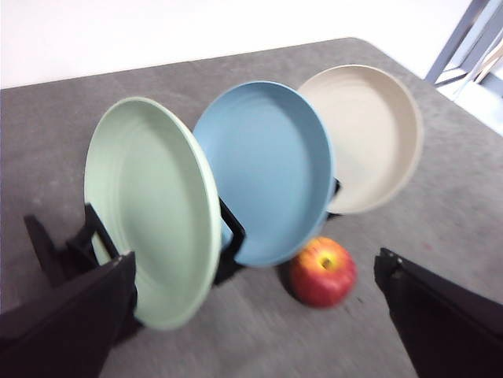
Query: Could you estimate how far the apple is from the camera? No need to be exact. Reply in plain English.
Result: The distance from the camera to the apple is 378 mm.
Query: Could you estimate how far the blue plate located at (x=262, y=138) is from the camera? No need to be exact. Reply in plain English.
Result: The distance from the camera to the blue plate is 414 mm.
Query: sideways move needed to align with the apple? No need to be exact. Reply in plain English.
Result: The left-right offset of the apple with respect to the end effector is 71 mm to the right.
Query: by how far is the apple above or below the gripper axis in the wrist cam image
No need to be exact. Reply in plain English.
Result: The up/down offset of the apple from the tool axis, in the gripper's own frame, is 139 mm down.
